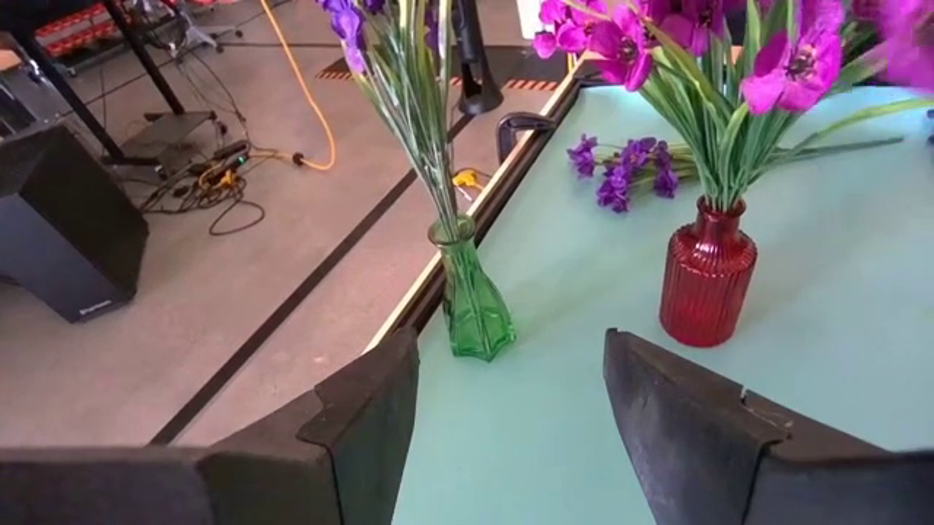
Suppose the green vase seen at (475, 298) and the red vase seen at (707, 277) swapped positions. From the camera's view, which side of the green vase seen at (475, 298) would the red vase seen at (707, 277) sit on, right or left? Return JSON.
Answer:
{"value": "left"}
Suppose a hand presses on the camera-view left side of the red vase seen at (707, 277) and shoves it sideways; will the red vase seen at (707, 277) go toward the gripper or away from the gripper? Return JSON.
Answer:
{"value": "away from the gripper"}
